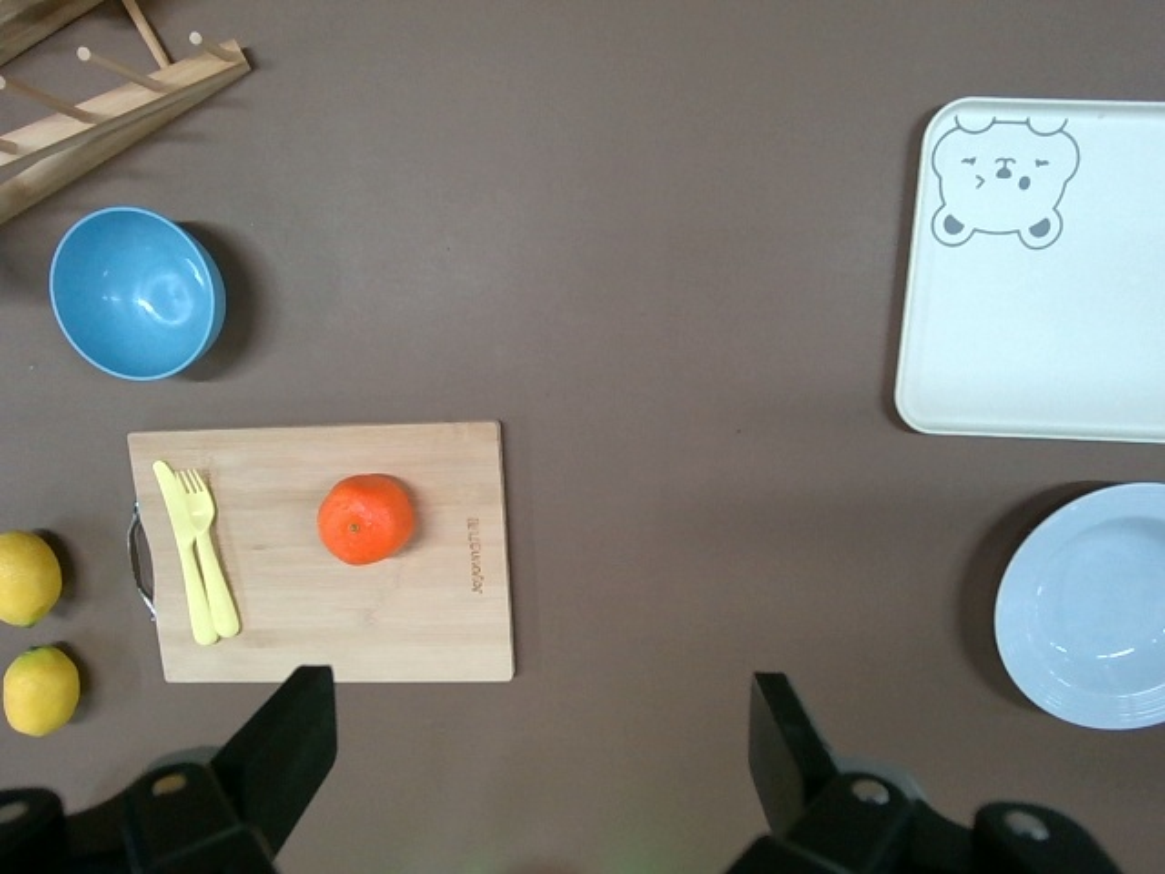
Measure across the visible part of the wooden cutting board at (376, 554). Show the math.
Actual span ≈ 32.3 cm
Edge pixels: (151, 560), (504, 551)
Apparent span = √((504 − 151)² + (560 − 551)²) = 353 px
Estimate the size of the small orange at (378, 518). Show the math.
Actual span ≈ 7.6 cm
Edge pixels: (317, 518), (414, 518)
Apparent span = 414 − 317 = 97 px
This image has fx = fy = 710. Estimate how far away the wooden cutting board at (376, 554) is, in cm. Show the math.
Distance from the camera = focal length × actual span / apparent span = 710 × 32.3 / 353 = 65.0 cm
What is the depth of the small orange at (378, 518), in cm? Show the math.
Distance from the camera = focal length × actual span / apparent span = 710 × 7.6 / 97 = 55.6 cm
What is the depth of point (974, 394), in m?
0.591
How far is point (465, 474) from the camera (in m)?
0.608
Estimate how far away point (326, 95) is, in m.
0.572
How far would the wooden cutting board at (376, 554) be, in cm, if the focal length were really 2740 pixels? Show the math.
Distance from the camera = focal length × actual span / apparent span = 2740 × 32.3 / 353 = 250.7 cm
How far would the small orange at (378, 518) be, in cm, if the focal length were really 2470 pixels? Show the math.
Distance from the camera = focal length × actual span / apparent span = 2470 × 7.6 / 97 = 193.5 cm
